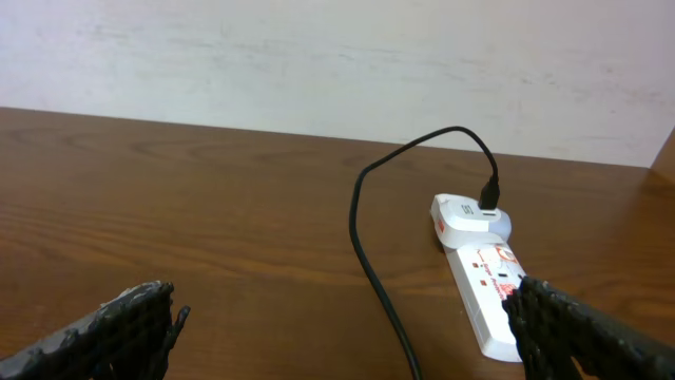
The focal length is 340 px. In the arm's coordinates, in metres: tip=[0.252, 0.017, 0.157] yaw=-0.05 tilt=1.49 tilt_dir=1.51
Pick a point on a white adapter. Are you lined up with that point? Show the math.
White adapter: at (471, 228)
Spot straight below the gripper: below the image
Error right in the image: about 0.139 m
Error up in the image: about 0.204 m
Image right, in the arm's axes = (cos(yaw), sin(yaw)) = (cos(-0.05), sin(-0.05)) = (0.999, -0.050)
Image up, in the arm's axes = (-sin(yaw), cos(yaw)) = (0.050, 0.999)
Move = error right * image right + error up * image up = 0.139 * (0.999, -0.050) + 0.204 * (0.050, 0.999) = (0.149, 0.197) m
Goal = tip + move = (0.252, 0.017) + (0.149, 0.197) = (0.401, 0.214) m
Length of the move = sqrt(0.149^2 + 0.197^2) = 0.247 m
Lined up (within 0.02 m)? 0.247 >= 0.02, so no
